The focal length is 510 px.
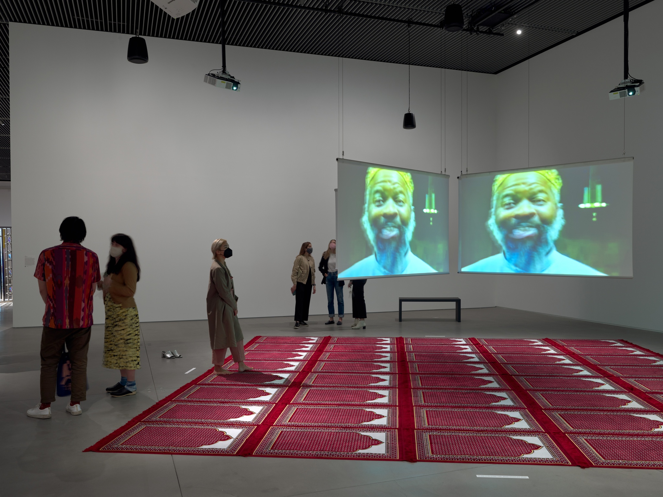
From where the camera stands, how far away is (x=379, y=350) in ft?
21.2

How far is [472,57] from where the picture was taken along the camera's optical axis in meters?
10.6

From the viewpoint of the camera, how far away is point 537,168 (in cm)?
814

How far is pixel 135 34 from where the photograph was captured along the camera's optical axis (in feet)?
28.9

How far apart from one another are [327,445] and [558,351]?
14.2 ft

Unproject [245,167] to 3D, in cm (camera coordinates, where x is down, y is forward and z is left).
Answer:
(-153, 962, 163)

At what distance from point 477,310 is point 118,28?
8900 mm

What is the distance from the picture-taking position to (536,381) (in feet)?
16.3

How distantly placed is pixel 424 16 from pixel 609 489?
26.4ft

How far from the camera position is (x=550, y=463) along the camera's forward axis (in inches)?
119

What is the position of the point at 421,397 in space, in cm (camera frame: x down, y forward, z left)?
(129, 439, -77)

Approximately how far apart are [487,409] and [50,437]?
321cm

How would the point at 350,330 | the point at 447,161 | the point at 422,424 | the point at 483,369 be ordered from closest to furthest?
the point at 422,424 < the point at 483,369 < the point at 350,330 < the point at 447,161

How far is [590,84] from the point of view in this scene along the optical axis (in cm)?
918

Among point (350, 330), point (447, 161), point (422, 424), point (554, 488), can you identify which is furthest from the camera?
point (447, 161)

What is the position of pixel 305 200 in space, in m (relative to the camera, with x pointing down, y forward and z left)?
(-0.95, 9.98, 0.52)

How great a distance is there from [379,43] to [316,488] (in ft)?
29.2

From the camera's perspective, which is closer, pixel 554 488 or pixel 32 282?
pixel 554 488

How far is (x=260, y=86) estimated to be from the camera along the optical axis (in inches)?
386

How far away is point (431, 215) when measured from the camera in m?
8.27

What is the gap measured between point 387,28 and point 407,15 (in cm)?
57

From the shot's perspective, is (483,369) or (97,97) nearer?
(483,369)
